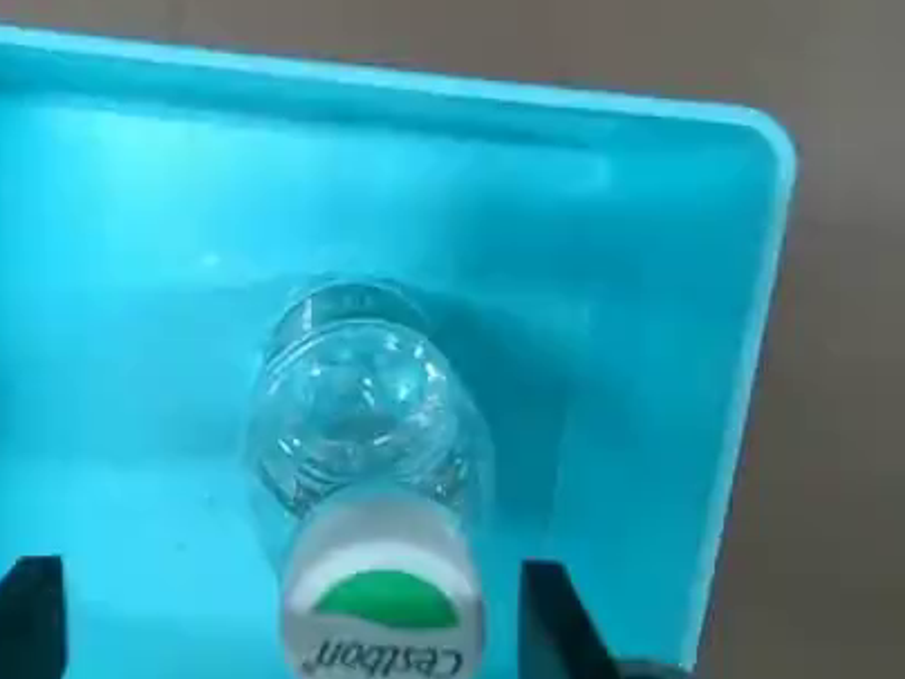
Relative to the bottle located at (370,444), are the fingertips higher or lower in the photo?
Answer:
In the photo, the fingertips appear lower than the bottle located at (370,444).
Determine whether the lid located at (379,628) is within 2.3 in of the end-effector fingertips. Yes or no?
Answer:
yes
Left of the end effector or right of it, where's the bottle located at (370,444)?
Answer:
Horizontally, the bottle located at (370,444) is offset from the gripper to the right.
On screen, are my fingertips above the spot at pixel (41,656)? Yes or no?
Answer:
Yes.
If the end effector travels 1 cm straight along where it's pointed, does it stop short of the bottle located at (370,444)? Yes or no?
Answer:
yes
